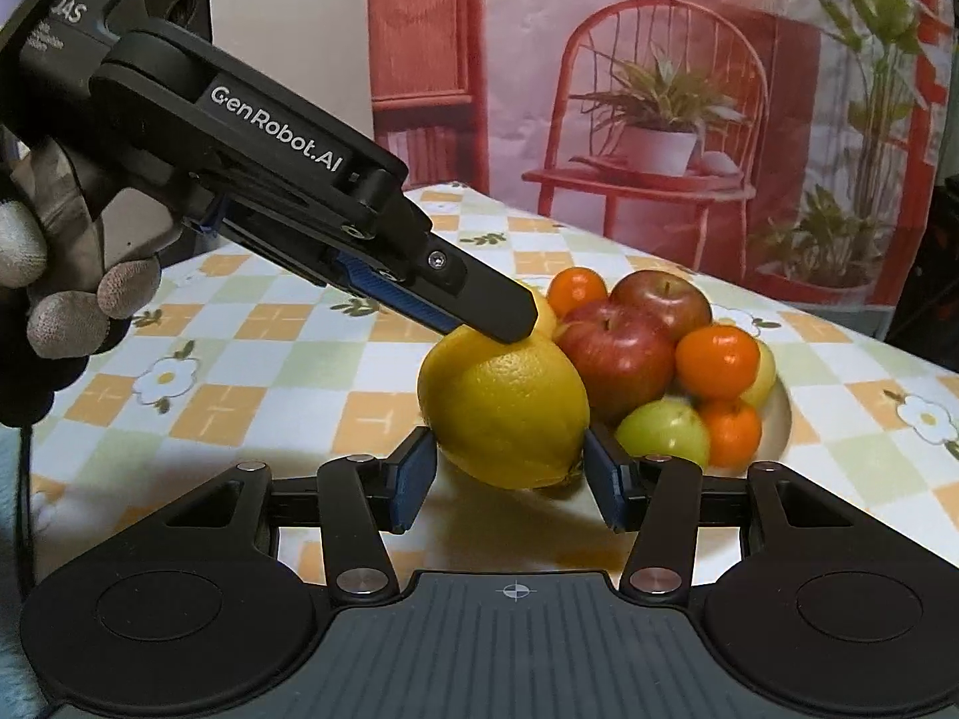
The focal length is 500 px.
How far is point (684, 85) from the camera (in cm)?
79.0
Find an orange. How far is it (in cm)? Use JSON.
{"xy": [716, 362], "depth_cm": 21.8}
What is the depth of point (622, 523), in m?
0.096
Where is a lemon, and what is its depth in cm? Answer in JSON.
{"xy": [505, 412], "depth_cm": 13.3}
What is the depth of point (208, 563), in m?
0.054
